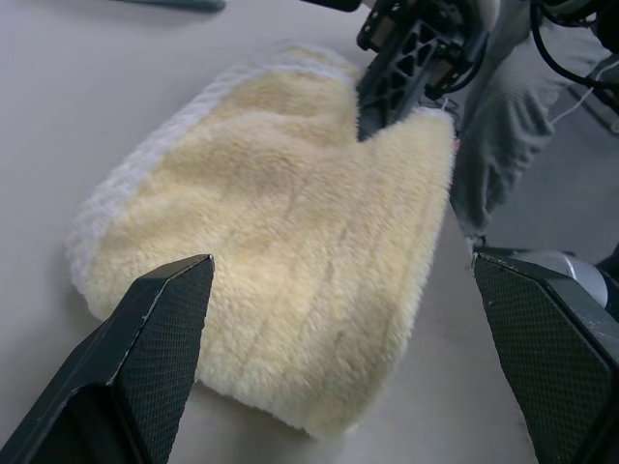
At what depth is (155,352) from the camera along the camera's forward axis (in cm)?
6.7

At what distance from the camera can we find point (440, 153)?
0.164m

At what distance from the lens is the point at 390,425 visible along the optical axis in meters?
0.137

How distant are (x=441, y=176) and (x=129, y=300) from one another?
0.414 feet

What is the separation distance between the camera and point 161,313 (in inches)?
2.75

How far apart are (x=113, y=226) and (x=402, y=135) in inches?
4.74

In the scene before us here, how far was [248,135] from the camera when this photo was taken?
144 mm

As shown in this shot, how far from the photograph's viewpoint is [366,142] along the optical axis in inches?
6.35

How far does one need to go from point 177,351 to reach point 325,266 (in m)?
0.062

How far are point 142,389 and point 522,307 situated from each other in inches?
2.91

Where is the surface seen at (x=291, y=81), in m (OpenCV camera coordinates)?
(-0.008, -0.066, 0.162)

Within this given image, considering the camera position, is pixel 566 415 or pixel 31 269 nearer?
pixel 566 415

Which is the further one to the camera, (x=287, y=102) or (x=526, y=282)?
(x=287, y=102)

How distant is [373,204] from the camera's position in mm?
141

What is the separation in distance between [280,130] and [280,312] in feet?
0.242

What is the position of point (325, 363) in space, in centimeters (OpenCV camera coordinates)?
(0.4, 3.8, 11.3)

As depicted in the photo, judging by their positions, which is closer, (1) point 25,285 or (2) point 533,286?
(2) point 533,286

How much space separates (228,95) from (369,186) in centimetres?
6.9

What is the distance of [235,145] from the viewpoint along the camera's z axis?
141 mm

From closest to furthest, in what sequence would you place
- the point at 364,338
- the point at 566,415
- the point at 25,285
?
the point at 566,415, the point at 364,338, the point at 25,285

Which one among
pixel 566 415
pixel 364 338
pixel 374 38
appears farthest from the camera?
pixel 374 38

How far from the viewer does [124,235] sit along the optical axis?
122 mm

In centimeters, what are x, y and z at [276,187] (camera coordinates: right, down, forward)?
(-1.3, -1.8, 14.0)
